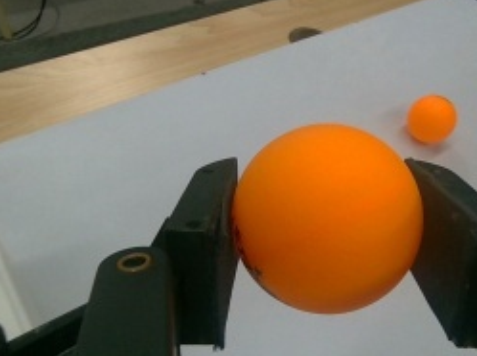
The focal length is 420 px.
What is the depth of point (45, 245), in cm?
26.0
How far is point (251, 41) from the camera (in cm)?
45.3
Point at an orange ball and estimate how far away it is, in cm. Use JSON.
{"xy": [431, 113], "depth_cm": 33.9}
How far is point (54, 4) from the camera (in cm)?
155.6
